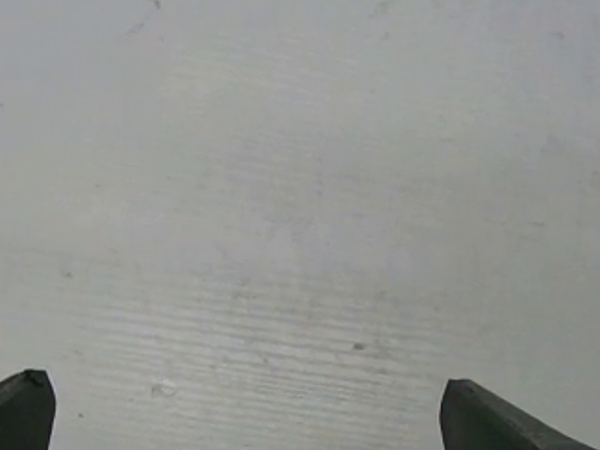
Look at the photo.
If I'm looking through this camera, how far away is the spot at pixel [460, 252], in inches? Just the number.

10.7

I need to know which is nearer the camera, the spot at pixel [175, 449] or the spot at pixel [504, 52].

spot at pixel [175, 449]

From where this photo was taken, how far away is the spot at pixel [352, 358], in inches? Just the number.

10.2

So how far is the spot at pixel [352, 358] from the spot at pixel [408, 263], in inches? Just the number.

1.6

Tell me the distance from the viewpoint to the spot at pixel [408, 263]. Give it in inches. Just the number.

10.6

